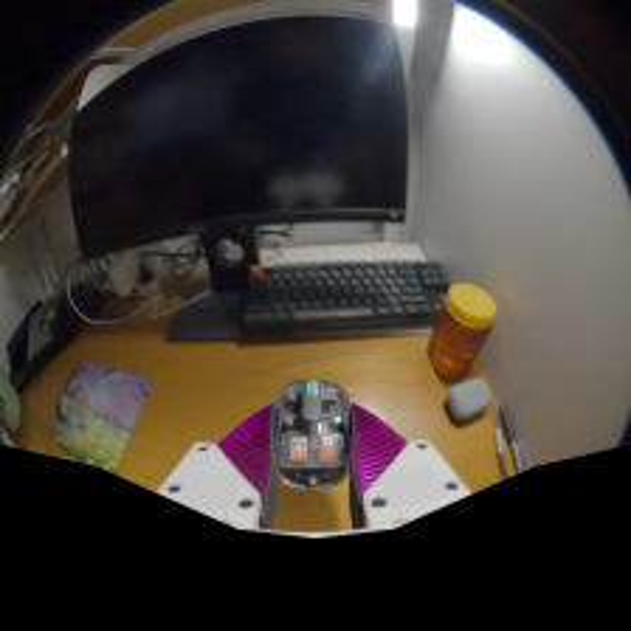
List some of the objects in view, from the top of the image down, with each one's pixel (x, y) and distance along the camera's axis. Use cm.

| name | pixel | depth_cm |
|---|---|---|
| black keyboard | [319, 297] | 38.3 |
| orange bottle with yellow cap | [466, 316] | 26.2 |
| pen | [505, 423] | 23.5 |

